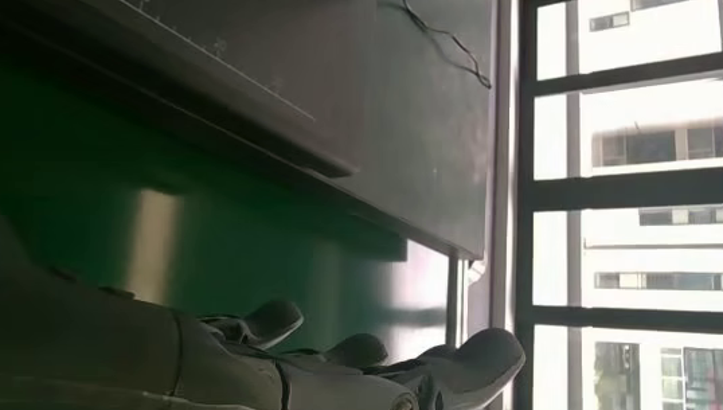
the spot at <579, 401> behind the spot at <30, 186> (depth): 126 centimetres.
the spot at <601, 336> behind the spot at <350, 141> (depth): 119 centimetres.
the spot at <590, 104> behind the spot at <331, 143> (depth): 133 centimetres.
depth reading for the spot at <214, 237>: 35 centimetres.
Distance (the spot at <601, 336>, the spot at <331, 143>): 143 centimetres.
the spot at <30, 186> → the spot at <579, 401> length: 155 centimetres.
